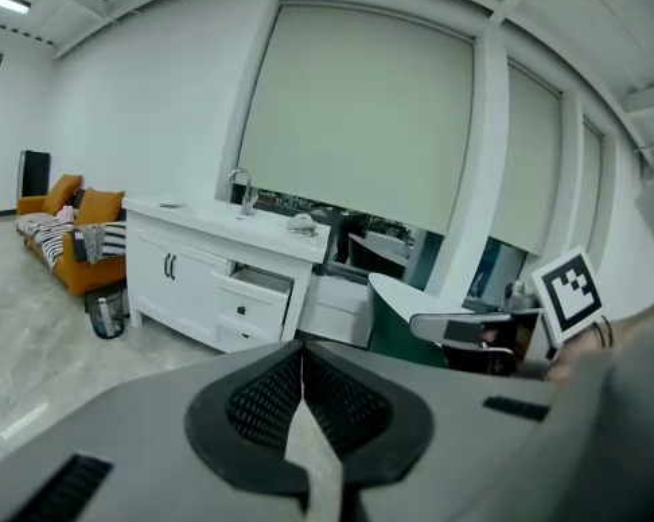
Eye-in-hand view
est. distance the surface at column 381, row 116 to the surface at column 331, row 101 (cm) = 36
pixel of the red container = Not in the image.
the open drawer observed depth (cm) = 67
